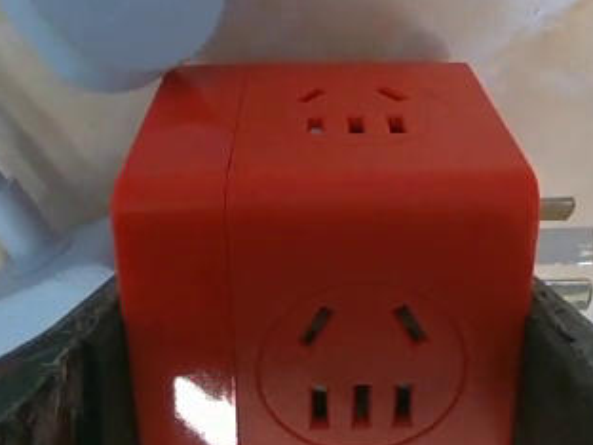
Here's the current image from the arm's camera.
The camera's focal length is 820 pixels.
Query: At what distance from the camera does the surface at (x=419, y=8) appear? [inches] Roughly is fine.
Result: 6 in
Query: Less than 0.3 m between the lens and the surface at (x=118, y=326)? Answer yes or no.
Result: yes
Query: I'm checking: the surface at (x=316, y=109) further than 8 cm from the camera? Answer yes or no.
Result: yes
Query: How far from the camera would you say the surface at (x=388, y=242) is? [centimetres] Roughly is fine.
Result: 11 cm
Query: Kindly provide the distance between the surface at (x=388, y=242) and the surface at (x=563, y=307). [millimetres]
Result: 29 mm
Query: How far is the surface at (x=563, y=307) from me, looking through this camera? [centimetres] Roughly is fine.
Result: 12 cm
